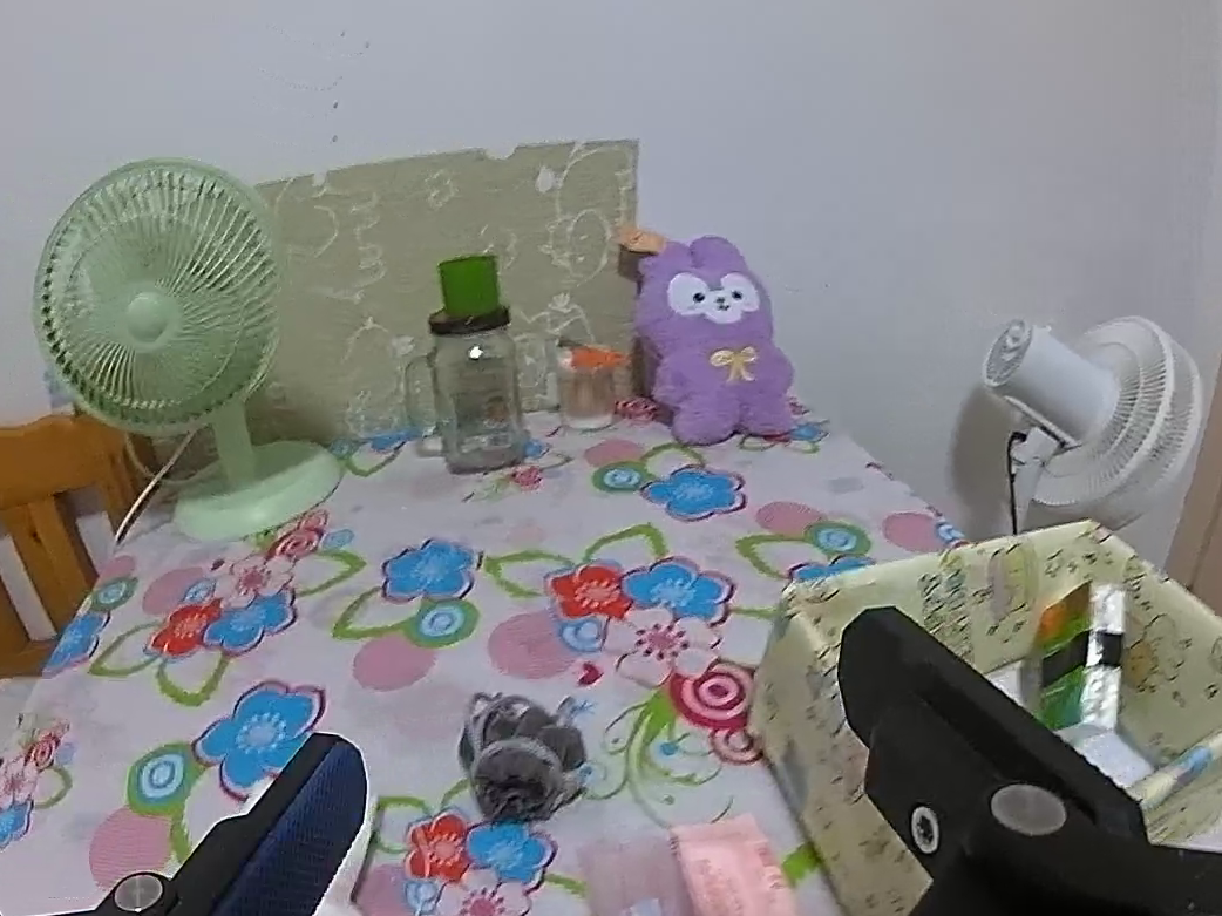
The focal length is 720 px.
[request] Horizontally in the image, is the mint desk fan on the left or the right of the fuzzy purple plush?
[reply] left
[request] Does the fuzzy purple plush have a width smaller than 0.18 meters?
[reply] yep
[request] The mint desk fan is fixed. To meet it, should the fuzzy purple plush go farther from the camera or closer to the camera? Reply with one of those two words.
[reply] closer
